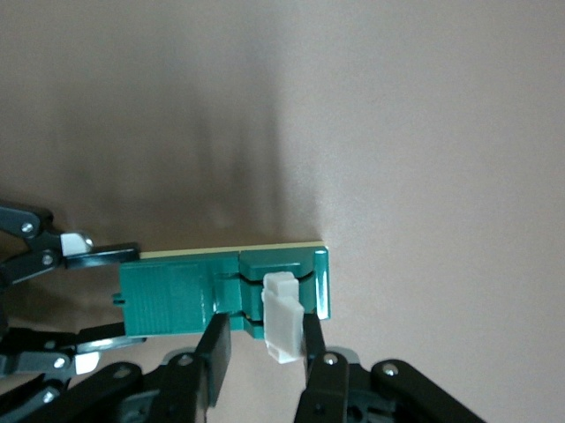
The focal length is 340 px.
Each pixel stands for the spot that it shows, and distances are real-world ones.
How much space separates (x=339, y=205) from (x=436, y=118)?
83 millimetres

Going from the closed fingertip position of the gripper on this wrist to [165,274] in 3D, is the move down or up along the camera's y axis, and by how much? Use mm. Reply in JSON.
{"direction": "up", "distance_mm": 25}

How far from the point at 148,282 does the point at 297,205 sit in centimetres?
9.9

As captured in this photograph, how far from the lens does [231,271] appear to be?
0.190m

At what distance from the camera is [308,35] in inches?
8.13

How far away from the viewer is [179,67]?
0.204 meters

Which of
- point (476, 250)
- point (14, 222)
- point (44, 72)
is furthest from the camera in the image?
point (476, 250)

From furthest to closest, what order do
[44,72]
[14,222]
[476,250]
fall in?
[476,250], [44,72], [14,222]

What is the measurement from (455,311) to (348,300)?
0.245 ft

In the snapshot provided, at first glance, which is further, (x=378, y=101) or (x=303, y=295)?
(x=378, y=101)

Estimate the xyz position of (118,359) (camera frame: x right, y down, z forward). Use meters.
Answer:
(-0.109, 0.096, 0.222)

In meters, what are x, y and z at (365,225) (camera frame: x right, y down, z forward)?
(0.052, 0.008, 0.221)

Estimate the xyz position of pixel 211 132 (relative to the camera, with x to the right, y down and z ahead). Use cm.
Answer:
(-4.5, -4.9, 20.9)

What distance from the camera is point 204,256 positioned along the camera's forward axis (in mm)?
196

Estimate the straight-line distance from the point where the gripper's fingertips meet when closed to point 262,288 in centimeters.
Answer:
2.4

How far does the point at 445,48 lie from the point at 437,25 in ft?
0.048

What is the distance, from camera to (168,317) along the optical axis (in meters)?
0.191

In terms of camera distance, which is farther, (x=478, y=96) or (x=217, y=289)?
(x=478, y=96)

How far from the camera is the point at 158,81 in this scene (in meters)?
0.204

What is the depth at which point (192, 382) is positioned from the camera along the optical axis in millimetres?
102

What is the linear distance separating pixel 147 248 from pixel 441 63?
0.717ft

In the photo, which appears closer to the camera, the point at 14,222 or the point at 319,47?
the point at 14,222

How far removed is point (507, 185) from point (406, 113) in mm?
84

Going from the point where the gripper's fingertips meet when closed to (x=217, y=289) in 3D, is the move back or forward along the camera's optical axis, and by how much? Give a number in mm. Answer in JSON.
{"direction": "forward", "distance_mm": 27}

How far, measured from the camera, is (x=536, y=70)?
0.711 feet

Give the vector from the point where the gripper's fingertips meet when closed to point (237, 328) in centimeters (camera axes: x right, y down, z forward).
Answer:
(-1.6, 0.6, 2.9)

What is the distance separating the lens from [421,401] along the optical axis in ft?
0.305
